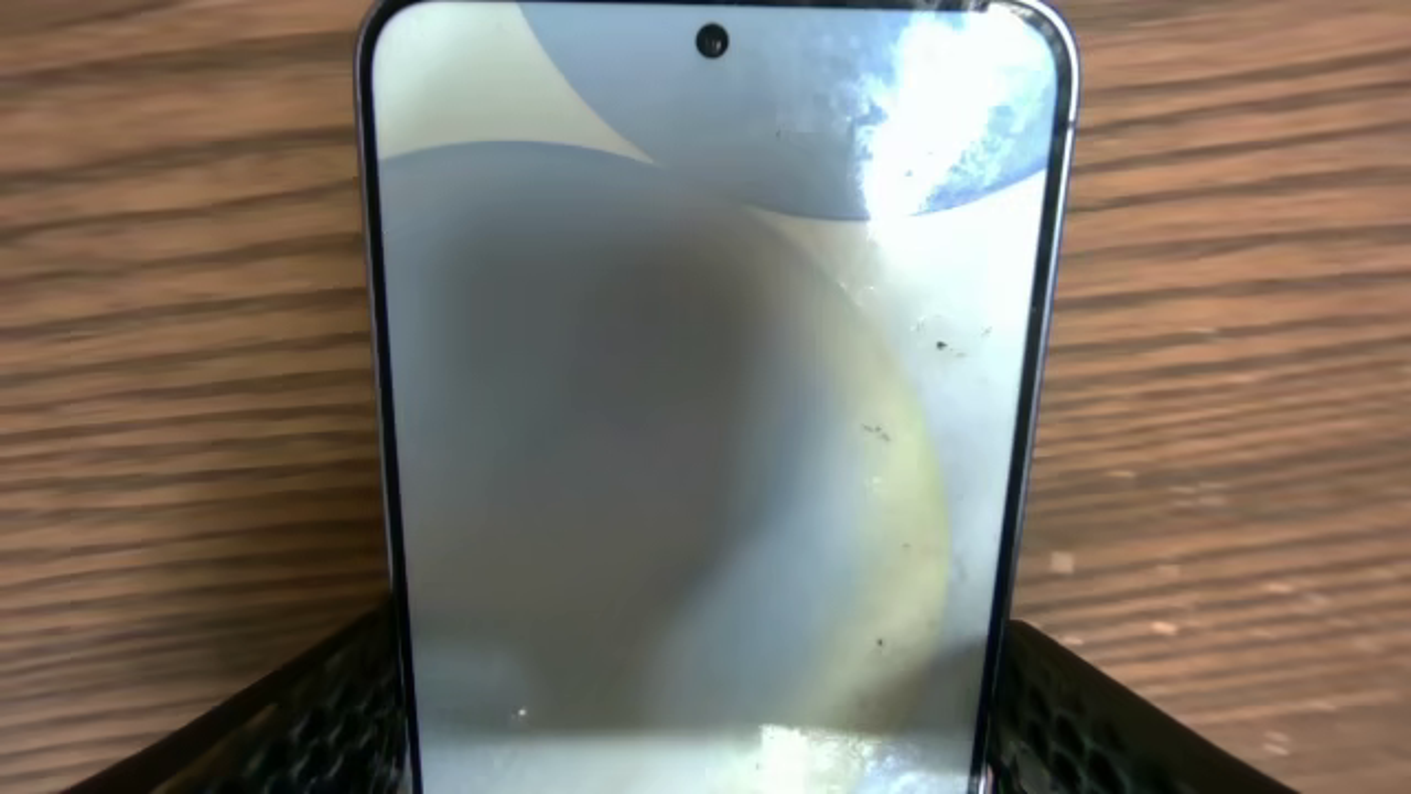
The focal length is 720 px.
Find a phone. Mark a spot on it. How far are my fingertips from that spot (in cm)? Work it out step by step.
Where the fingertips would meet: pixel (700, 652), depth: about 9.5 cm
Phone: pixel (717, 199), depth: about 7.8 cm
Ahead = object depth - fingertip depth = 7.8 - 9.5 = -1.7 cm
Right of the fingertips: about 0.2 cm
Down from the fingertips: about -5.5 cm
Distance = sqrt(ahead^2 + right^2 + down^2) = sqrt((-1.7)^2 + 0.2^2 + (-5.5)^2) = 5.8 cm
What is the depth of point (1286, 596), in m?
0.103
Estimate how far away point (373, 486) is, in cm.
9.3
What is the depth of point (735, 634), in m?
0.090
